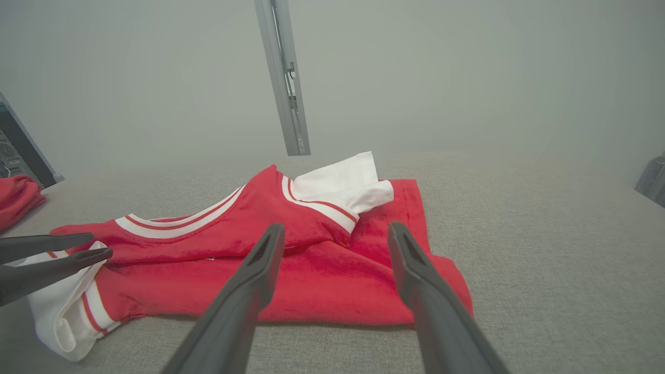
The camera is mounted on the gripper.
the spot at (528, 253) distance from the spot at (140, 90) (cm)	97
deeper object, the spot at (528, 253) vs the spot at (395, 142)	spot at (395, 142)
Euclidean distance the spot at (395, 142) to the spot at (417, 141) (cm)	6
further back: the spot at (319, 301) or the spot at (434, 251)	spot at (434, 251)
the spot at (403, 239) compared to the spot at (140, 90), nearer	spot at (403, 239)
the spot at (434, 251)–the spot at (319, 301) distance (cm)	11
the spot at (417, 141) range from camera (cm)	71
